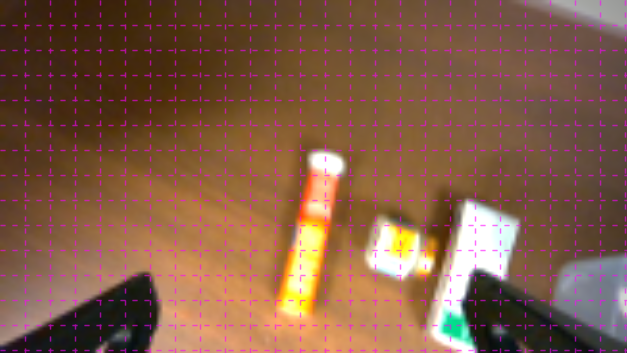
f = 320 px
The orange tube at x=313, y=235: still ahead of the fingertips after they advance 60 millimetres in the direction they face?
Yes.
